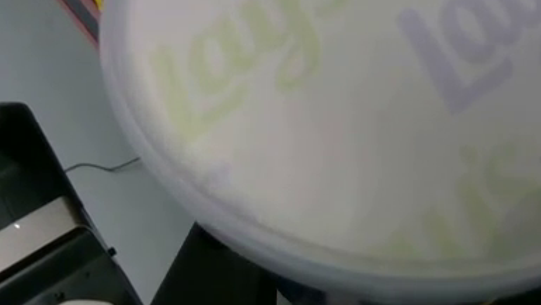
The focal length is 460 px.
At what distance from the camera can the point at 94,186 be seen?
1.609m

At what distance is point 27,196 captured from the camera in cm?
56.7

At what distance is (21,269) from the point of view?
513 millimetres

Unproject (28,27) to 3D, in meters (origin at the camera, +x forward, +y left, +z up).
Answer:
(2.092, 1.040, 0.546)

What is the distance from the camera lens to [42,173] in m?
0.588

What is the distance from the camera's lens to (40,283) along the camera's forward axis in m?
0.516

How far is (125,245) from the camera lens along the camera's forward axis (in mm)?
1464

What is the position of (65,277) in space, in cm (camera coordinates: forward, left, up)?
(52.6, 21.7, -13.3)

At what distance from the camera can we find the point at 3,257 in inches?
20.40

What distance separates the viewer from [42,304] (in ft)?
1.676

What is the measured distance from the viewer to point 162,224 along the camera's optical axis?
1455mm

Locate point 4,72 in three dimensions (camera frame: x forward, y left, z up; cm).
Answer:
(198.1, 107.1, 32.9)

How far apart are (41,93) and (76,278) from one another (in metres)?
1.536
